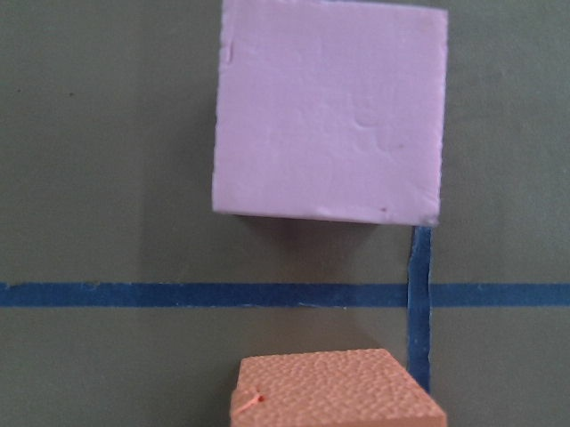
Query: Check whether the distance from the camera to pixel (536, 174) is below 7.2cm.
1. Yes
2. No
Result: 2
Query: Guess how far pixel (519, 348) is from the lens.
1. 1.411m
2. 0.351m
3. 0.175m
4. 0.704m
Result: 3
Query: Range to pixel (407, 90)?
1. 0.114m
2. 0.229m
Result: 1
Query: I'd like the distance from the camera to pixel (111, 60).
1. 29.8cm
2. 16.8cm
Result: 2
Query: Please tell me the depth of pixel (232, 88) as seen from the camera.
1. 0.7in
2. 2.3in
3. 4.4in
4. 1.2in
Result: 3
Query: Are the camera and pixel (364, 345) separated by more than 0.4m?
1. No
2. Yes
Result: 1
